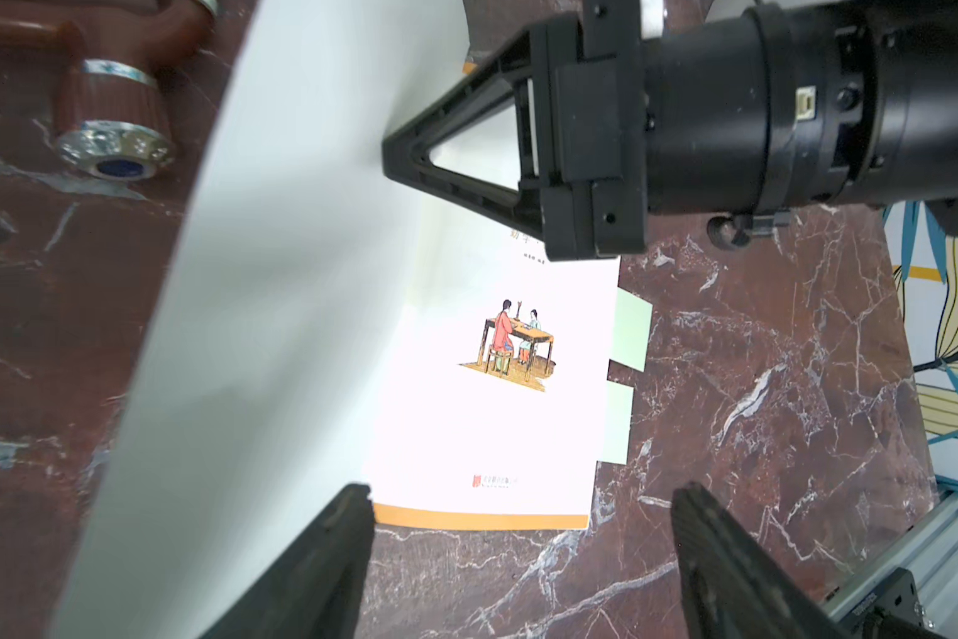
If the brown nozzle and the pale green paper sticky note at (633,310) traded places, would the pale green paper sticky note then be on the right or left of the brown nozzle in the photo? Left
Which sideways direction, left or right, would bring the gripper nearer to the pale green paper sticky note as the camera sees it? Right
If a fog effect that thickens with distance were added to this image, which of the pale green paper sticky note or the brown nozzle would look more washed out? The pale green paper sticky note
